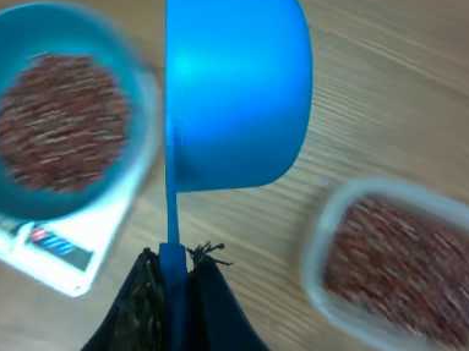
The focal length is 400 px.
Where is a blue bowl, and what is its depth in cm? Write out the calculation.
Pixel: (34, 28)
Opposite edges: (24, 5), (53, 218)
Span in the image = √((53 - 24)² + (218 - 5)²) = 215 px
True span ≈ 16.6 cm
Distance = focal length × true span / span in the image = 400 × 16.6 / 215 = 30.9 cm
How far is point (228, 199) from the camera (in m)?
0.373
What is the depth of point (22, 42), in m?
0.340
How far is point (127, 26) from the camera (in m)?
0.404
